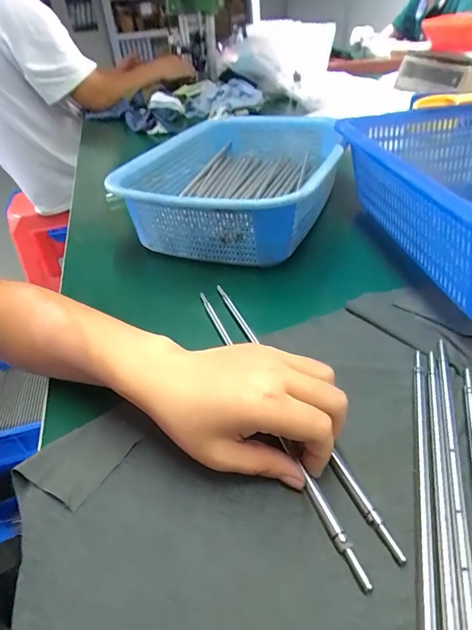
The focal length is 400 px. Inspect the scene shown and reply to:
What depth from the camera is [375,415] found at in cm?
28.3

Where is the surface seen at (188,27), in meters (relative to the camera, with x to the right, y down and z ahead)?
(-0.119, -0.713, 0.986)

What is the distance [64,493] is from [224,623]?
12.2cm

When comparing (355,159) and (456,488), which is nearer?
(456,488)

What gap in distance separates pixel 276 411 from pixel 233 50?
3.818 ft

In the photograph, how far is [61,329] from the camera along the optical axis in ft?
0.917

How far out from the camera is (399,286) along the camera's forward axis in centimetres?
40.4

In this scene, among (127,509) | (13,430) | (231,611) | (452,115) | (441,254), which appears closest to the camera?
(231,611)

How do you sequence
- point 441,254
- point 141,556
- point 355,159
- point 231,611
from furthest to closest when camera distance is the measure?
point 355,159, point 441,254, point 141,556, point 231,611

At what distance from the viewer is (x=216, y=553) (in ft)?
0.710

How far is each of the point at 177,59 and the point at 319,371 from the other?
1063mm

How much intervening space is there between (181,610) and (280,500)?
0.077 meters

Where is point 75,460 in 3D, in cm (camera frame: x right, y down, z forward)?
(-10.7, 9.7, 26.5)

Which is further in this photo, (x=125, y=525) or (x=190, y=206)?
(x=190, y=206)

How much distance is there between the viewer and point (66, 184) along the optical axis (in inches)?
42.66

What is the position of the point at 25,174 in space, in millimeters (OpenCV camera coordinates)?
(-575, -382, 1086)

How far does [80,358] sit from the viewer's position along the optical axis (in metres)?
0.266

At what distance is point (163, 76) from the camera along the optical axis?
1.078 meters

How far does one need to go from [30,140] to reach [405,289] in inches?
39.42

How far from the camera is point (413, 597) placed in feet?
0.637

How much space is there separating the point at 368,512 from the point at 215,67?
114.3cm

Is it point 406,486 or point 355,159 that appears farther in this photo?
point 355,159

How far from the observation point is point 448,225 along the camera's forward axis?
0.335 metres
